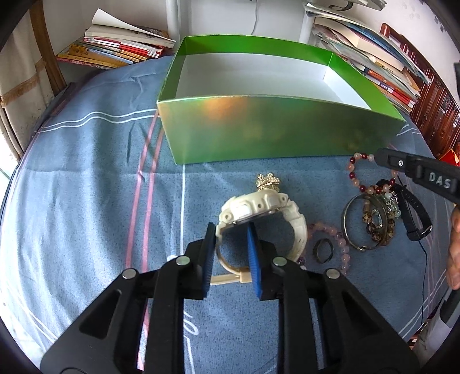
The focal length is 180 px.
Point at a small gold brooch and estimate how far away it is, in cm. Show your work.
Location: (268, 181)
Edge pixels: (256, 180), (280, 182)
Size in the image = √((280 - 256)² + (182 - 180)²) = 24 px
Real size ≈ 2.1 cm
Depth = focal length · real size / size in the image = 180 · 2.1 / 24 = 15.8 cm
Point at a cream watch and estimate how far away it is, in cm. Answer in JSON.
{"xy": [260, 207], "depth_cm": 10.5}
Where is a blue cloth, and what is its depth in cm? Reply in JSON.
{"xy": [86, 187], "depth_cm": 14.6}
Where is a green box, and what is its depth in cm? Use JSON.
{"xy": [259, 132], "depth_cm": 13.9}
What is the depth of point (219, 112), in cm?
11.7
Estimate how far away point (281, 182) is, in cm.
16.1
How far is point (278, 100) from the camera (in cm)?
11.1
